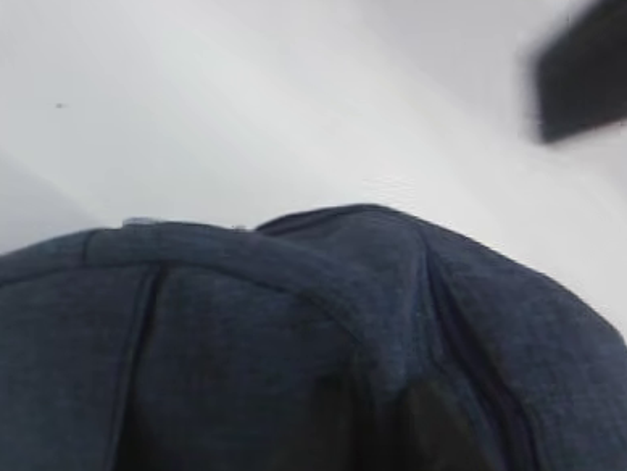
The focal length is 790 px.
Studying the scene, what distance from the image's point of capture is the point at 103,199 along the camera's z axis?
0.37 metres

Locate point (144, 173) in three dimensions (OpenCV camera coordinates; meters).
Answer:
(-0.080, -0.029, 0.382)

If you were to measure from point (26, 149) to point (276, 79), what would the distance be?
13.4cm

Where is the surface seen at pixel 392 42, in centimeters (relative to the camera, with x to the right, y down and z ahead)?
(4.8, -11.6, 47.4)

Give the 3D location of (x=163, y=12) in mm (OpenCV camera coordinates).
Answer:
(-79, -118, 425)

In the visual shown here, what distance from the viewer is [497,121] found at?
1.562 ft

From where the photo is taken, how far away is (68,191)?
366 mm

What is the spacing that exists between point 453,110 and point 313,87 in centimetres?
8.9

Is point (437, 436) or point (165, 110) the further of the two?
point (165, 110)

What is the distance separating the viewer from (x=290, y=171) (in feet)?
1.34

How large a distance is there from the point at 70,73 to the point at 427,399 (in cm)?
32.9

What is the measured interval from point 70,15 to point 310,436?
0.36m

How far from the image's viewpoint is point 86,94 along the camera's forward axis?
15.32 inches

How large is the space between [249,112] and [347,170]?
0.06 m

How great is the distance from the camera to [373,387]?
108 millimetres

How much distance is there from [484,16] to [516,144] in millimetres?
96

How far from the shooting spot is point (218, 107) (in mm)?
411

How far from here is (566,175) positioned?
0.48 metres

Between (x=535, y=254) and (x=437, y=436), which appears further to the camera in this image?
(x=535, y=254)

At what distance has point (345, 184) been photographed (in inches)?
16.47

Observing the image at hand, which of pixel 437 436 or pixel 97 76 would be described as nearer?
pixel 437 436
